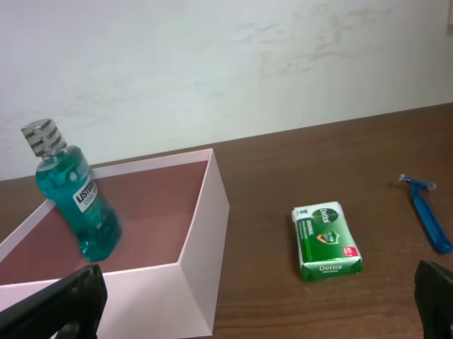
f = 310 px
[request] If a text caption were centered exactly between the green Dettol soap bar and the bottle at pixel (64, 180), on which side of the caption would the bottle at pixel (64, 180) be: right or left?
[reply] left
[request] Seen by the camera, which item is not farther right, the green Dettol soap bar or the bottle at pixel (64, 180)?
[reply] the bottle
